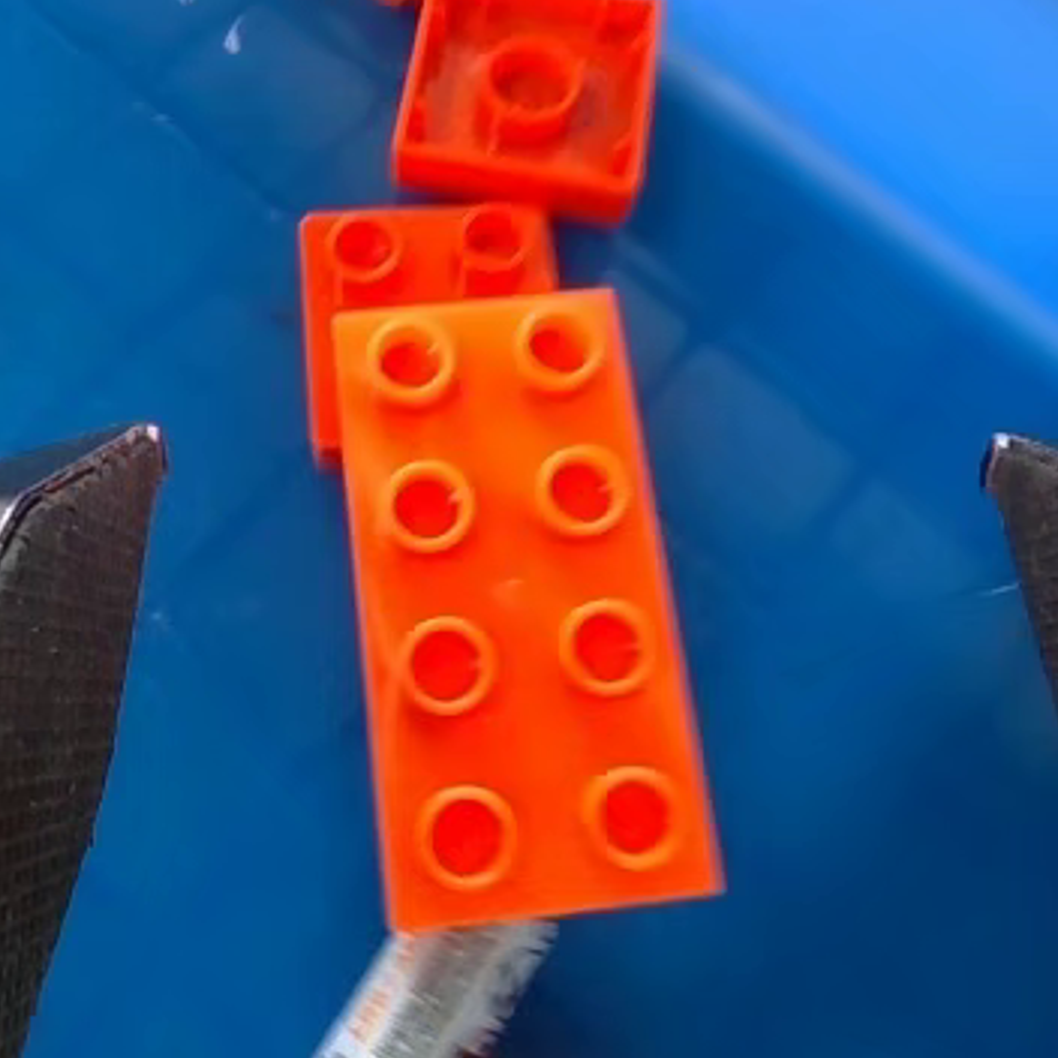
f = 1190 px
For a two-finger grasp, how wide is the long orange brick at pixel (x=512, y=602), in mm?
I'd estimate 31 millimetres.

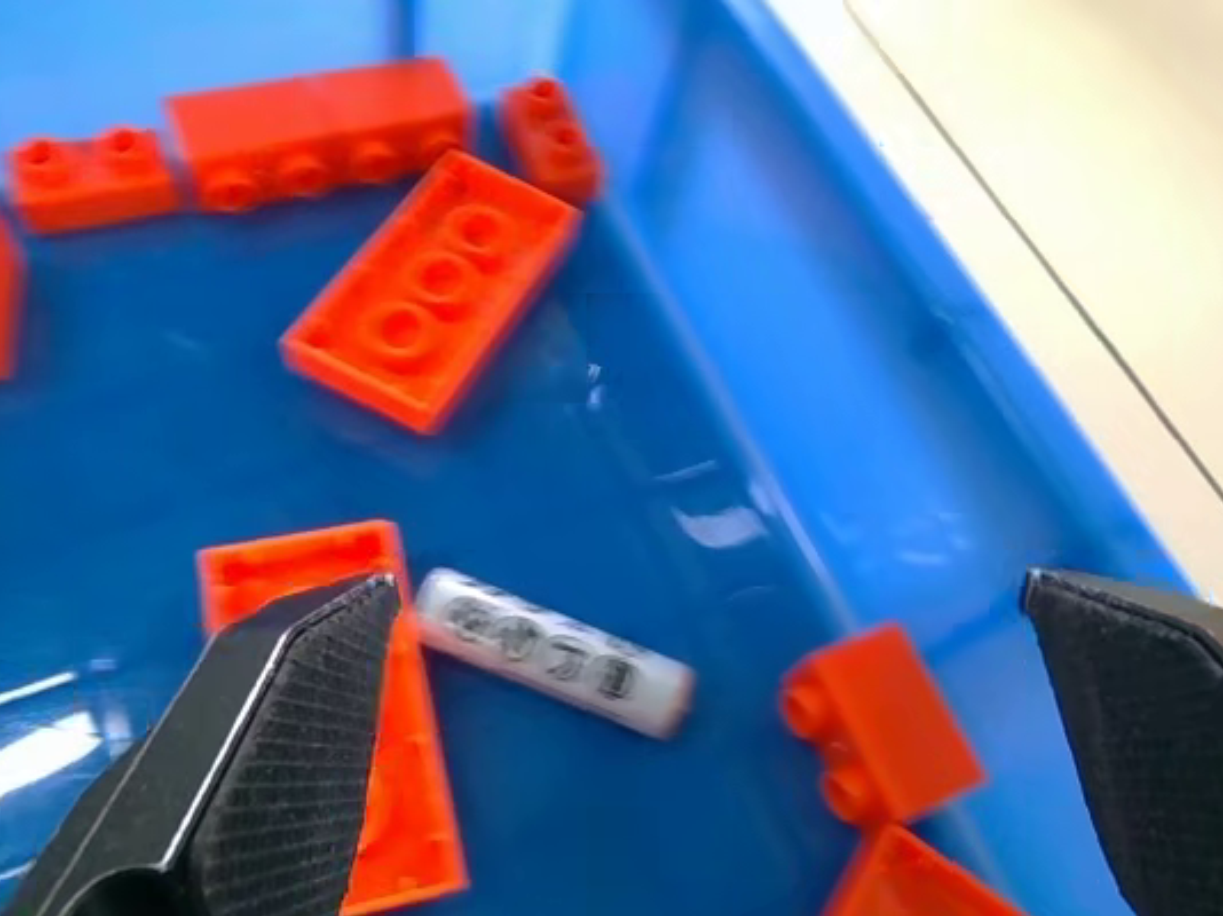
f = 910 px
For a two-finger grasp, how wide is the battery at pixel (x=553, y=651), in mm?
I'd estimate 13 millimetres.

